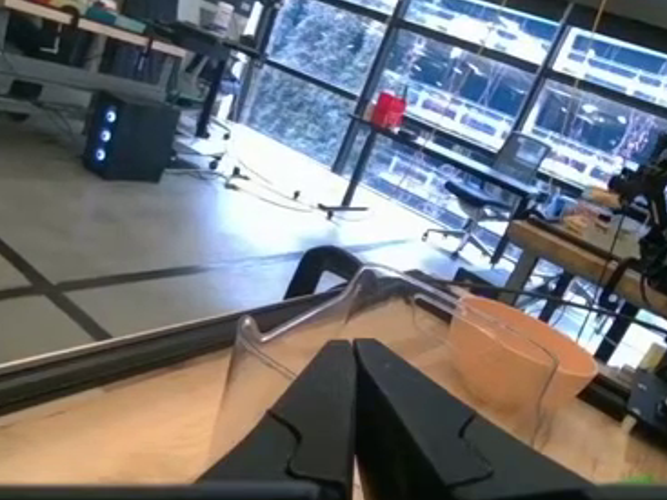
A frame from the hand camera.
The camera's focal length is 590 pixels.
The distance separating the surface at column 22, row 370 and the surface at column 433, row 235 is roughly 452cm.
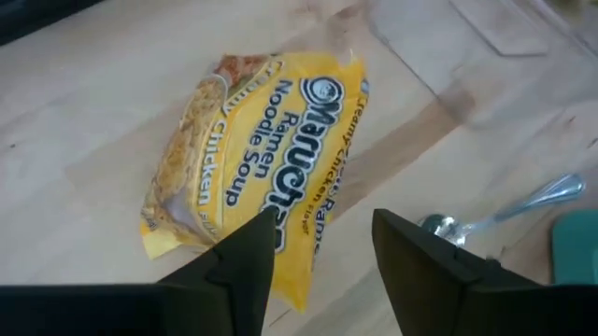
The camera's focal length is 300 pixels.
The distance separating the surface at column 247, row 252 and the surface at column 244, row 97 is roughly 11cm.
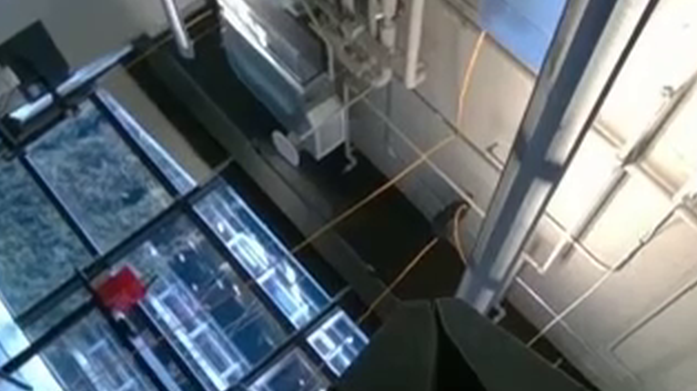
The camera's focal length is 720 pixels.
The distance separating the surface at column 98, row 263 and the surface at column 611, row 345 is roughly 316cm.
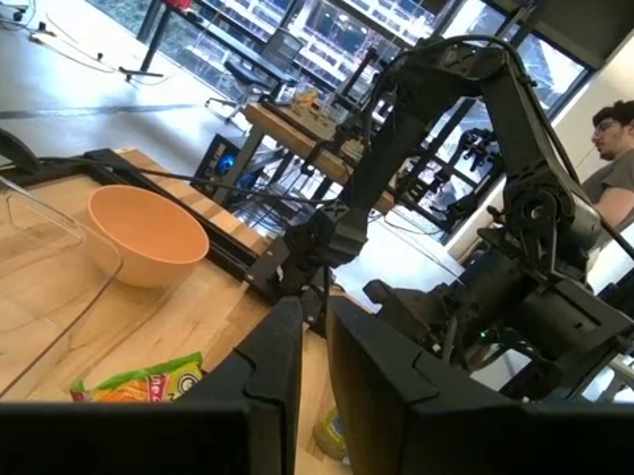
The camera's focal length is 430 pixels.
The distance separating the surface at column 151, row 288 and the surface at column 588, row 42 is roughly 477cm.
